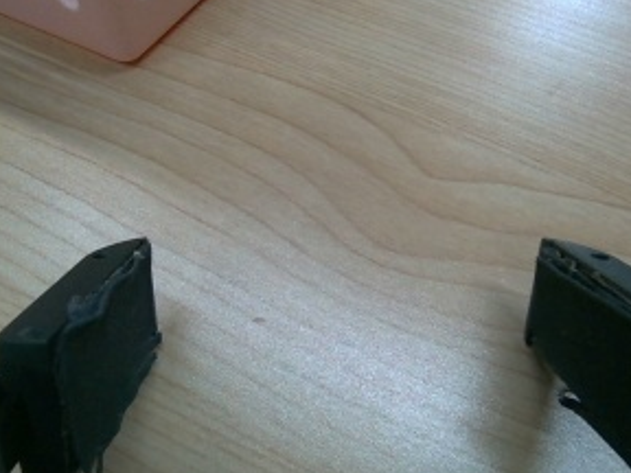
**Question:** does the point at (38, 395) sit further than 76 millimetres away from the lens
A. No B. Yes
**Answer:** A

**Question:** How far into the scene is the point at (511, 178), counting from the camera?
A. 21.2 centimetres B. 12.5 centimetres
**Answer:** B

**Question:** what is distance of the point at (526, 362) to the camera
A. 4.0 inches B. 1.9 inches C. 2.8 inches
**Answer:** A

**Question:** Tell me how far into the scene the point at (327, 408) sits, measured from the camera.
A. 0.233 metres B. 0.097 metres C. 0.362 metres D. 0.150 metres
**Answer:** B

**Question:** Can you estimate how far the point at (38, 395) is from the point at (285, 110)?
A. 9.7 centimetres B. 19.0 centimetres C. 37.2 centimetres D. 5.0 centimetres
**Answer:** A

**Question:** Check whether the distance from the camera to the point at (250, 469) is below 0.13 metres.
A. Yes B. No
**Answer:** A

